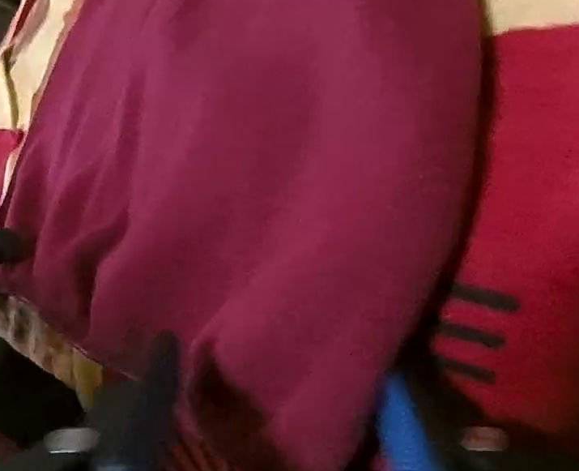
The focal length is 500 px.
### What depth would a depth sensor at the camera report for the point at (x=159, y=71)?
Its depth is about 217 mm.

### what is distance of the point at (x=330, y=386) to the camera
Close to 116 mm.

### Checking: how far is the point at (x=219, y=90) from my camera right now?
175 mm, roughly.

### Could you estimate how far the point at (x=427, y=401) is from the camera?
95 mm from the camera.

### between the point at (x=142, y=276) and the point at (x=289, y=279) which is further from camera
The farther one is the point at (x=142, y=276).

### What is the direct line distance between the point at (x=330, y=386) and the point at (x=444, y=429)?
Around 36 mm, point to point.

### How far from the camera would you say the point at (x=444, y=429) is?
That's 86 mm.

